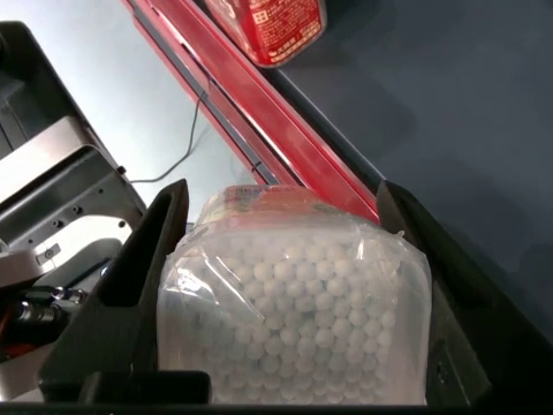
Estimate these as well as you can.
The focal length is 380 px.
Q1. From the camera's viewpoint, is the spot at pixel (466,51) closer in than the spot at pixel (160,122)? Write 1 for yes and 0 for no.
A1. 1

Q2. What is the true 3D distance from the spot at pixel (106,174) to the spot at pixel (355,176) in millimetres? Reply in plain English.
A2. ~317 mm

Q3. How much is the distance from the spot at pixel (156,112) to the spot at pixel (160,122) in millimetres? Reply in plain English.
A3. Roughly 50 mm in a straight line.

Q4. How far into the scene is the spot at pixel (156,112), counting from the camera in millimetres? Reply in plain English.
A4. 1395 mm.

